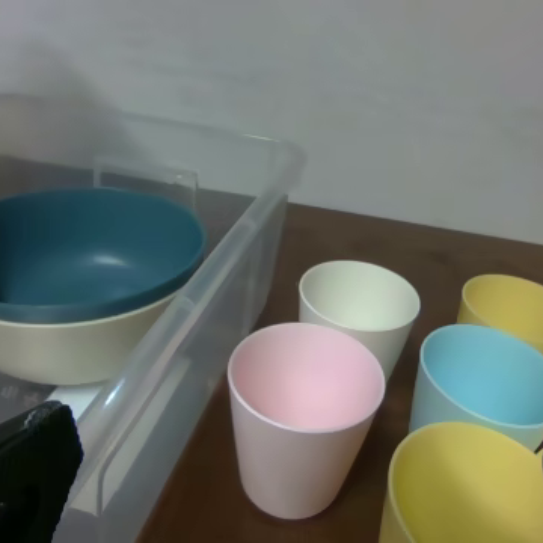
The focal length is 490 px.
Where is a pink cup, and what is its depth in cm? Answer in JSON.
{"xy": [306, 383], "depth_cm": 28.4}
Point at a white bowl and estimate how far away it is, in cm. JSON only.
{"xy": [73, 353], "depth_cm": 27.6}
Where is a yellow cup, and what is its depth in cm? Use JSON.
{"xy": [509, 303], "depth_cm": 35.2}
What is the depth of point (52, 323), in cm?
25.9
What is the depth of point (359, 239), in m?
0.568
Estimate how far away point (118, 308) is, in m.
0.271
